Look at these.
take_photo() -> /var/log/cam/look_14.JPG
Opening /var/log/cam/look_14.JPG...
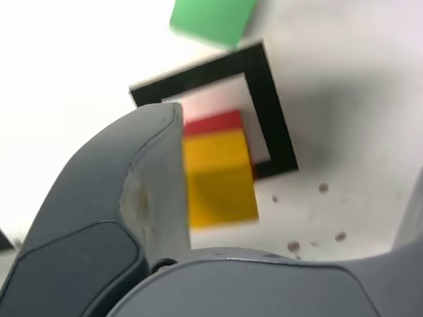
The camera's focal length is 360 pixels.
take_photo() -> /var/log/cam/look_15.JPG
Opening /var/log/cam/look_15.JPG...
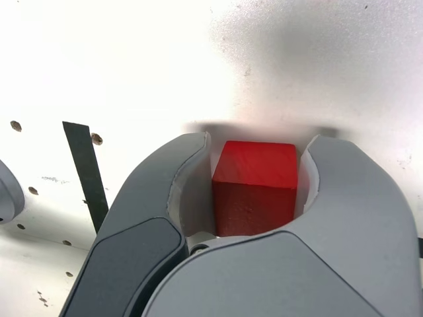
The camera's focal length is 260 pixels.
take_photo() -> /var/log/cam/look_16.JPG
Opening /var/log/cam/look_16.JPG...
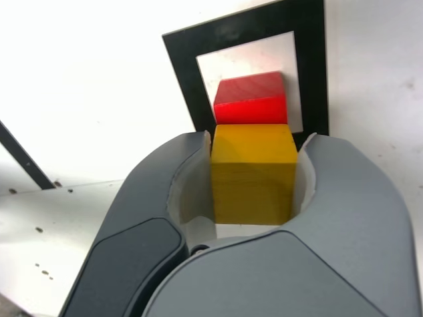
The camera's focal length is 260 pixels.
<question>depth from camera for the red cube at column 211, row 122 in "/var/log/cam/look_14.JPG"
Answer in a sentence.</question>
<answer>Looking through the camera, the red cube at column 211, row 122 in "/var/log/cam/look_14.JPG" is about 25 cm away.</answer>
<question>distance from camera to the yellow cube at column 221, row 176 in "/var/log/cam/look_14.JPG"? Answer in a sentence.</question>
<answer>The estimated depth of the yellow cube at column 221, row 176 in "/var/log/cam/look_14.JPG" from the camera is 20 cm.</answer>
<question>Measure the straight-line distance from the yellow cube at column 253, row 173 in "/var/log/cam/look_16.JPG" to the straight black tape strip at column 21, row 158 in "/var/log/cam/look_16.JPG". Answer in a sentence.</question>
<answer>A straight line from the yellow cube at column 253, row 173 in "/var/log/cam/look_16.JPG" to the straight black tape strip at column 21, row 158 in "/var/log/cam/look_16.JPG" would be 25 cm long.</answer>
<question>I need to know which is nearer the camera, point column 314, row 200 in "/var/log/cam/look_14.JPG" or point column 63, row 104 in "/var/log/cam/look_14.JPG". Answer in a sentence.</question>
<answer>Between point column 314, row 200 in "/var/log/cam/look_14.JPG" and point column 63, row 104 in "/var/log/cam/look_14.JPG", the one that comes first in depth is point column 63, row 104 in "/var/log/cam/look_14.JPG".</answer>
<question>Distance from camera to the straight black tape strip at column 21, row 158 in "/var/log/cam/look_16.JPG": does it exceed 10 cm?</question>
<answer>yep</answer>
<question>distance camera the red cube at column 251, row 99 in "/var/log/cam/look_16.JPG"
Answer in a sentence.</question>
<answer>In camera coordinates, the red cube at column 251, row 99 in "/var/log/cam/look_16.JPG" has a depth of 14 cm.</answer>
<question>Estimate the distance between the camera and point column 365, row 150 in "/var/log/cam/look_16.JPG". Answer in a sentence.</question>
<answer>From the look of it, point column 365, row 150 in "/var/log/cam/look_16.JPG" is 19 cm from the camera.</answer>
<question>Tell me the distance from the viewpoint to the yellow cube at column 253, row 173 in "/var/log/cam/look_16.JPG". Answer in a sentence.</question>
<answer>Relative to the camera, the yellow cube at column 253, row 173 in "/var/log/cam/look_16.JPG" sits at a depth of 12 cm.</answer>
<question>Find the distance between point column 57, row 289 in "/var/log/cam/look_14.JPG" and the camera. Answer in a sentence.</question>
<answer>From the lens, point column 57, row 289 in "/var/log/cam/look_14.JPG" is about 6 cm away.</answer>
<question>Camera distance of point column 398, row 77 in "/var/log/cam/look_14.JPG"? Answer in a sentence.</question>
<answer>Seen from the camera, point column 398, row 77 in "/var/log/cam/look_14.JPG" lies at a depth of 25 cm.</answer>
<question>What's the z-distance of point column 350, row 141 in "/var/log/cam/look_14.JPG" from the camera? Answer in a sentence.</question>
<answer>Relative to the camera, point column 350, row 141 in "/var/log/cam/look_14.JPG" sits at a depth of 27 cm.</answer>
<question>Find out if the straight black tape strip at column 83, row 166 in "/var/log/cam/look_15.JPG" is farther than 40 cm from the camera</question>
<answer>nope</answer>
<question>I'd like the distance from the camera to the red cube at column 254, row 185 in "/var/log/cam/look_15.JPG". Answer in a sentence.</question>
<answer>Along the camera's viewing axis, the red cube at column 254, row 185 in "/var/log/cam/look_15.JPG" is 12 cm out.</answer>
